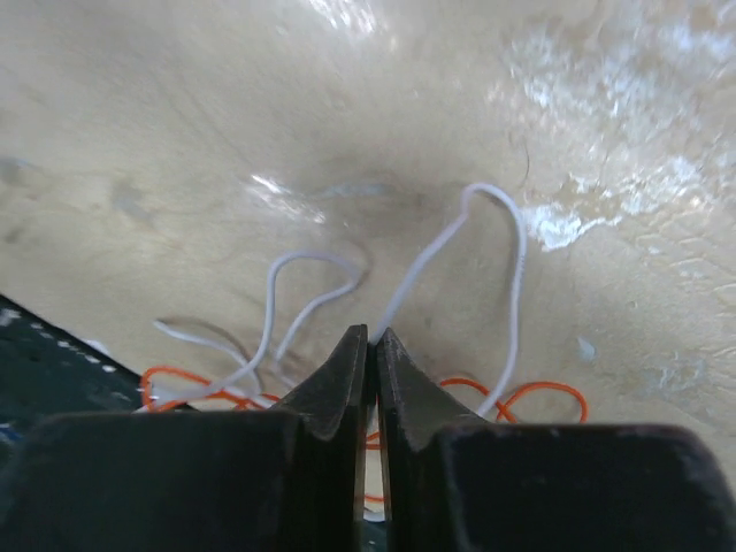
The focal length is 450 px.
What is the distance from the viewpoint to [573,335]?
16.3 centimetres

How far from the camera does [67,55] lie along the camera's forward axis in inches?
6.72

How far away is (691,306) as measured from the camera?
0.153 meters

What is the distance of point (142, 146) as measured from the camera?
6.86 inches

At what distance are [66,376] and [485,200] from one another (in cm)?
19.8

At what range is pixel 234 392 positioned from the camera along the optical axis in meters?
0.193

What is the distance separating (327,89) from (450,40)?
0.044 meters

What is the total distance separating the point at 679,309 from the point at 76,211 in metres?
0.234

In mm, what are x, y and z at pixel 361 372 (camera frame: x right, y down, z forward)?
(-4, 21, 105)

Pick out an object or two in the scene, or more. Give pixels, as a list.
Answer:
- white cable [413, 274]

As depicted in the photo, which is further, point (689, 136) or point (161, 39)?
point (161, 39)

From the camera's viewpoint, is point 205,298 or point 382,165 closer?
point 382,165

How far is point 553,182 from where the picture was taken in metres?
0.152

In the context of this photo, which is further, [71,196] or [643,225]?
[71,196]

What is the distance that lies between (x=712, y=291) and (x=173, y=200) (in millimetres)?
199

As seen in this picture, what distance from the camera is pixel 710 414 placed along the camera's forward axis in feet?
0.527

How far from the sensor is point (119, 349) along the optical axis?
0.198 metres

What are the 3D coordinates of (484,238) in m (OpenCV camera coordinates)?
(0.038, -0.016, 0.160)
